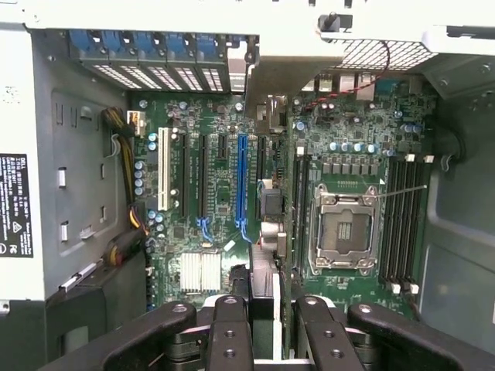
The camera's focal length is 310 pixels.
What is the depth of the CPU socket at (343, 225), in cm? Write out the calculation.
Actual span ≈ 8.3 cm
Endpoints: (342, 268), (345, 194)
Apparent span = √((345 - 342)² + (268 - 194)²) = 74 px
Depth = focal length × actual span / apparent span = 310 × 8.3 / 74 = 34.8 cm
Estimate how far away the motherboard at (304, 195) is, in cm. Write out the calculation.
Actual span ≈ 31.6 cm
Endpoints: (134, 191), (426, 198)
Apparent span = √((426 - 134)² + (198 - 191)²) = 292 px
Depth = focal length × actual span / apparent span = 310 × 31.6 / 292 = 33.5 cm
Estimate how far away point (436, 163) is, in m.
0.323
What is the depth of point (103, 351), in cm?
7.8
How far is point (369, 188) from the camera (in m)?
0.331
